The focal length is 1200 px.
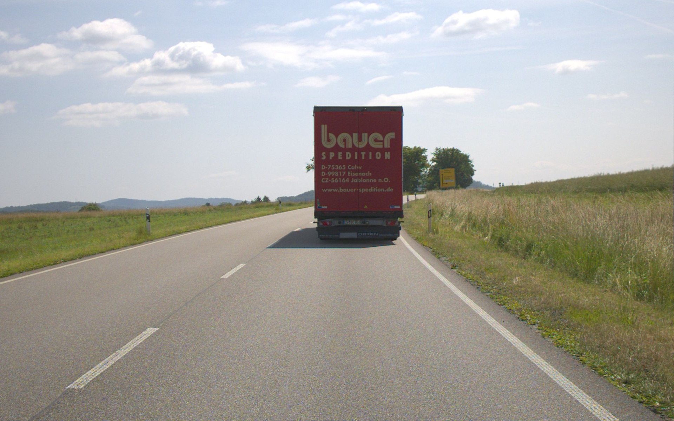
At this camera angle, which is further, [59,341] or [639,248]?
[639,248]

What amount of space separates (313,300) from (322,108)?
1704 centimetres

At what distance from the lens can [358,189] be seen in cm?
3368

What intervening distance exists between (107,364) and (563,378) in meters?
3.99

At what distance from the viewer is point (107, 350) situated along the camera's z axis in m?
11.7

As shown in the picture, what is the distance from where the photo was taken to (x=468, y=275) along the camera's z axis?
2224 cm

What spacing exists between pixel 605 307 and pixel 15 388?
27.6ft

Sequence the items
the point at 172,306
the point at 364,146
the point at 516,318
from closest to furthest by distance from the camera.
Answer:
the point at 516,318, the point at 172,306, the point at 364,146

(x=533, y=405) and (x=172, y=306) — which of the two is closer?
(x=533, y=405)

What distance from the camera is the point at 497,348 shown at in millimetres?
11835

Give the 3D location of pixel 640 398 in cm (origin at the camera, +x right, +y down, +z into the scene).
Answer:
(232, 145, 914)

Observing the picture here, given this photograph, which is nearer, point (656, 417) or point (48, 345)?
point (656, 417)

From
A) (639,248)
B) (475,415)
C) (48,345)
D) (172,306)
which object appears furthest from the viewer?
(639,248)

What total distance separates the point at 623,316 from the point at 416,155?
19.4m

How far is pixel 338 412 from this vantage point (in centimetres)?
844

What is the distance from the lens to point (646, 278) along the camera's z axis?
17035 mm

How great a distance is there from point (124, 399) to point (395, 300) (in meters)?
8.57

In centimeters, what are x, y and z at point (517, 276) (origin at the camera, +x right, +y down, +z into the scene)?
(321, 123, 2114)

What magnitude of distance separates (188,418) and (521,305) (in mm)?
9050

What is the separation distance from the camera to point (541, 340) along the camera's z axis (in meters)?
12.5

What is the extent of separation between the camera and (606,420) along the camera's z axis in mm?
8170

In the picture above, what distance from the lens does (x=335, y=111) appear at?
3350 cm

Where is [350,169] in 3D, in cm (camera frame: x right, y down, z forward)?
(43, -101, 3383)
